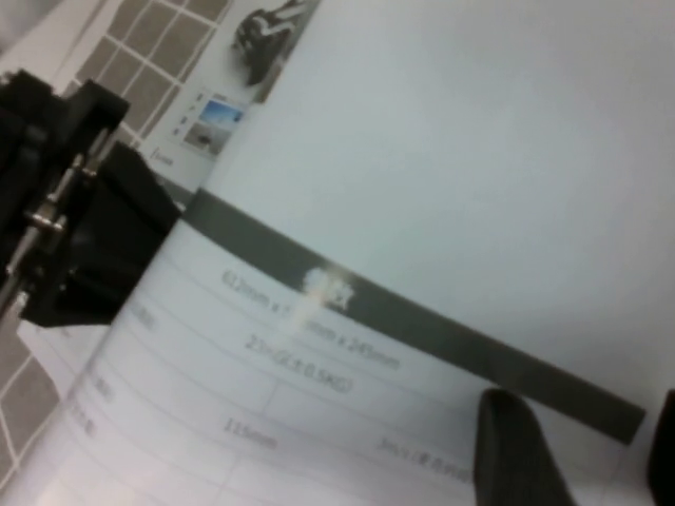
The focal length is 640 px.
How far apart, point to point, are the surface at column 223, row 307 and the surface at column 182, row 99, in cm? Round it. 25 centimetres
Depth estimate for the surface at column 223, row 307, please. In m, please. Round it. 0.13 metres
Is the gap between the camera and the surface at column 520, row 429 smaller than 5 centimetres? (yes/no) no
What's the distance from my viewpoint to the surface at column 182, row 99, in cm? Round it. 35 centimetres
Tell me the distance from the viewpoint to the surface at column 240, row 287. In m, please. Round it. 0.13 metres
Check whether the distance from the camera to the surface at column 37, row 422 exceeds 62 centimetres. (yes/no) no
